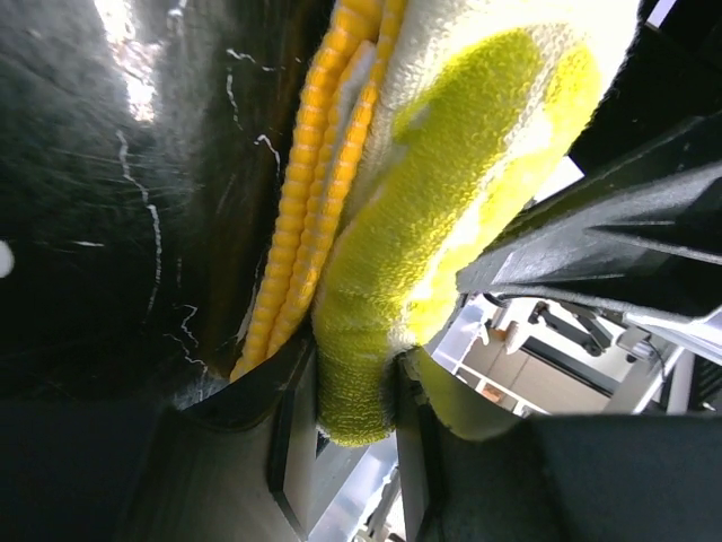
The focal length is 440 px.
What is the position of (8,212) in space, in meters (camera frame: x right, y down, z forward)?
(-0.047, -0.008, 0.058)

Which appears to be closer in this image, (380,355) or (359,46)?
(359,46)

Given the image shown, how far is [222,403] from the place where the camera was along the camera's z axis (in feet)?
0.252

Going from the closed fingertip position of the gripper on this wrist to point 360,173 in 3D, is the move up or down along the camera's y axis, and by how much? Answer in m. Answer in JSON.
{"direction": "up", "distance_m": 0.042}

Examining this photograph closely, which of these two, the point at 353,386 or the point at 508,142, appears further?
the point at 353,386

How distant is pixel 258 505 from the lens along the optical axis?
0.210 feet

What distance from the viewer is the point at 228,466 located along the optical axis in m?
0.051

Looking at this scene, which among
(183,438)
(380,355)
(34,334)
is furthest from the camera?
(380,355)

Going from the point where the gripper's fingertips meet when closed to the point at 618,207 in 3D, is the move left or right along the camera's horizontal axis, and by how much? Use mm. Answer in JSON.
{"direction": "right", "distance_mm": 62}

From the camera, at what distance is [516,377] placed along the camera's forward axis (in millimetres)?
3989

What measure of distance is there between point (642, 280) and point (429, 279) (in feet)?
0.241

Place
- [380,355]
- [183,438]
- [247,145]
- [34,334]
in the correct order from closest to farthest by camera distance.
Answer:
[183,438], [34,334], [247,145], [380,355]

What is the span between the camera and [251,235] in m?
0.106

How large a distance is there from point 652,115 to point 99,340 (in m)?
0.170

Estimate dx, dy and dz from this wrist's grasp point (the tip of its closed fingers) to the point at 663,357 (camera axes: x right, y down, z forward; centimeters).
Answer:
(71.1, 17.4, 87.5)

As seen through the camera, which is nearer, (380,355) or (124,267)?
(124,267)

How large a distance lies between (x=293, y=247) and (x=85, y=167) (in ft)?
0.171

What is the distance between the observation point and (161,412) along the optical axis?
3.7cm

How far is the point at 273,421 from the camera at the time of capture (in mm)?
68

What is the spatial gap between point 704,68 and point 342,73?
0.368ft

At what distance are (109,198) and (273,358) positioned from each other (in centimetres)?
5.1

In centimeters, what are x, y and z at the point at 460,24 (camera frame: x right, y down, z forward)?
(1.7, -4.3, 7.5)

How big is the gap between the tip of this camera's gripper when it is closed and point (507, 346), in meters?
3.957

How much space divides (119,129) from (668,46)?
6.23 inches

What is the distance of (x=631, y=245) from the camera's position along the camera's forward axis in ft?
0.385

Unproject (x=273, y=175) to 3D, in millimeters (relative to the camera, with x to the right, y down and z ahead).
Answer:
(-21, -23, 102)

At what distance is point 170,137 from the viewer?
0.242 feet
